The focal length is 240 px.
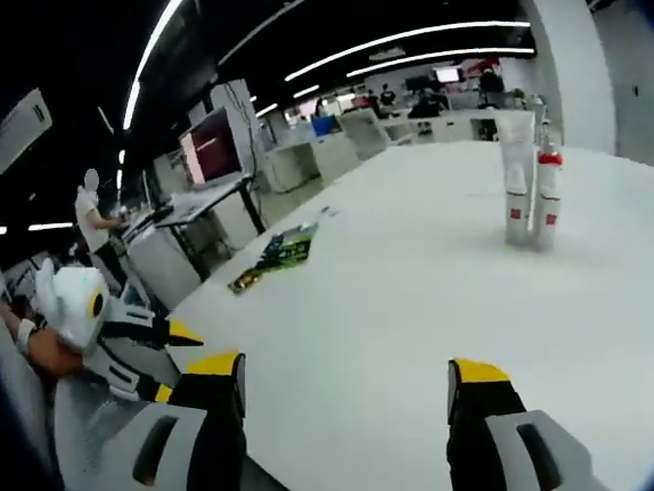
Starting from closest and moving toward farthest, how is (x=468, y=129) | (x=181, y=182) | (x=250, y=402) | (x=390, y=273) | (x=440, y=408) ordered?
(x=440, y=408), (x=250, y=402), (x=390, y=273), (x=468, y=129), (x=181, y=182)

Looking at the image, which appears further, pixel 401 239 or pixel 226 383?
pixel 401 239

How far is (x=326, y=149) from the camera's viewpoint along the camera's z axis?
8.950ft

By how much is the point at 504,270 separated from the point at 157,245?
175.2 cm

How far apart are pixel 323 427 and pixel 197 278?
1705mm

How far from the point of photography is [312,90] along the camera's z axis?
15.657 feet

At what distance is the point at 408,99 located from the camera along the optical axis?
448.7cm

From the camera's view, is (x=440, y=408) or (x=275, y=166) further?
(x=275, y=166)

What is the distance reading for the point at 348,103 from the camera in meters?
4.841

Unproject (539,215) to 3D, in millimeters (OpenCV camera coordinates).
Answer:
(273, -40, 220)

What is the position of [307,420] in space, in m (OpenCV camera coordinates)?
(-0.022, 0.159, 0.177)

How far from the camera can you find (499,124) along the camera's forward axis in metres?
0.222

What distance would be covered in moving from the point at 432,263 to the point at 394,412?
206mm

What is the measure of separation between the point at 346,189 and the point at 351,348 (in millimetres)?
516

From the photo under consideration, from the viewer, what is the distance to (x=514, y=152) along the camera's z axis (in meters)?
0.225

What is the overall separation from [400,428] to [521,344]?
5.47 inches

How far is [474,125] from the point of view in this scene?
71.22 inches

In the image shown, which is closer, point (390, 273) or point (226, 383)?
point (226, 383)

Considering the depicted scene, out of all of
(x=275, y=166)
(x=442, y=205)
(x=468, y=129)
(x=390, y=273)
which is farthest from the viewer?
(x=275, y=166)

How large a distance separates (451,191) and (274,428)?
0.532m

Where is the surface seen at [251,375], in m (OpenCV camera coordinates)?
(-0.090, 0.148, 0.239)

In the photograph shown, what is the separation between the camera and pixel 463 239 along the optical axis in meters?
0.326

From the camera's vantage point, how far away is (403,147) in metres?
0.996
